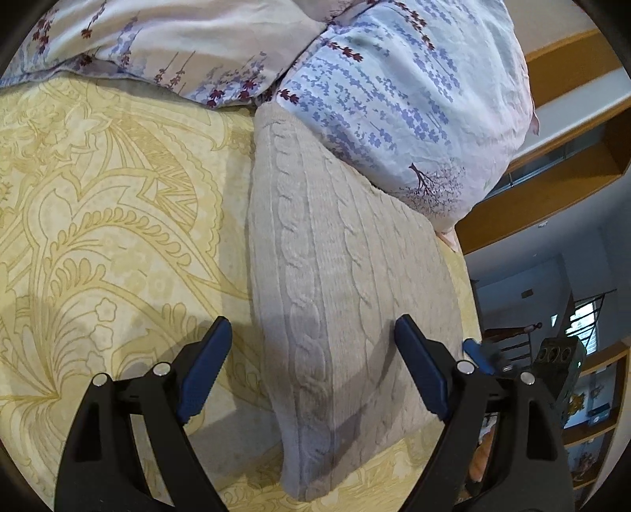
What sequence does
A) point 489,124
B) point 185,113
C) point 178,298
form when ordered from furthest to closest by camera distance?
1. point 489,124
2. point 185,113
3. point 178,298

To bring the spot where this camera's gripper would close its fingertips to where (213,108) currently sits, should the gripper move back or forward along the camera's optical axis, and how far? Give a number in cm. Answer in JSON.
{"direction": "forward", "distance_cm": 3.4}

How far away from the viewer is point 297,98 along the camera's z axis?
0.585 feet

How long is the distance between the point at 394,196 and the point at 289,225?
0.228 metres

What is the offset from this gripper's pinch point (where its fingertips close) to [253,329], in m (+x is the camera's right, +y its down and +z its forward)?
(-0.036, 0.009, 0.005)

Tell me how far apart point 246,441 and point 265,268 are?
0.100 metres

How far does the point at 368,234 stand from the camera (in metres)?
0.143

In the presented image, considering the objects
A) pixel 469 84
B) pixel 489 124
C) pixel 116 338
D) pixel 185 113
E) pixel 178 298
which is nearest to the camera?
pixel 116 338

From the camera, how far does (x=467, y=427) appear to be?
45 mm

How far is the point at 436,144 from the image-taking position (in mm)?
224

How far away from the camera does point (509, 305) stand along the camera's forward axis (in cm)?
335.9

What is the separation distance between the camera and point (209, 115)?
0.159 metres

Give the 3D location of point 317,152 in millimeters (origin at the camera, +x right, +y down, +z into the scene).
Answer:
(2, -69, 151)

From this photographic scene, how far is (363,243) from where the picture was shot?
0.447 ft

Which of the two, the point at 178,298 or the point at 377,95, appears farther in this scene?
the point at 377,95

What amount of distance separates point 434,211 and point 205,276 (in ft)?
1.047

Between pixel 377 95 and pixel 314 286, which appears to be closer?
pixel 314 286

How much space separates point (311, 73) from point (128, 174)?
0.168 m

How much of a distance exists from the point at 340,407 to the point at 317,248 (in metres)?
0.076

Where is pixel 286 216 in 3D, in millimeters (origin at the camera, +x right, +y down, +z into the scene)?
(-14, -21, 121)

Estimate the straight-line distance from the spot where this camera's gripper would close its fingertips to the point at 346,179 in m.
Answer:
0.095

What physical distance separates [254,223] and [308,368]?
0.078m

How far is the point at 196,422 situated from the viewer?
0.300 ft

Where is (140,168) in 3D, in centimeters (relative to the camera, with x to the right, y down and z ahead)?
(-10.7, -5.4, 11.3)

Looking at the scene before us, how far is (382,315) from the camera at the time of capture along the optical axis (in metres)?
0.124

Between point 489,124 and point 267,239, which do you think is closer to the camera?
point 267,239

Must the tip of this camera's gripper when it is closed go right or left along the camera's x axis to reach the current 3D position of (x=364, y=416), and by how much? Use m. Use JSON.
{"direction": "right", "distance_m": 0.025}
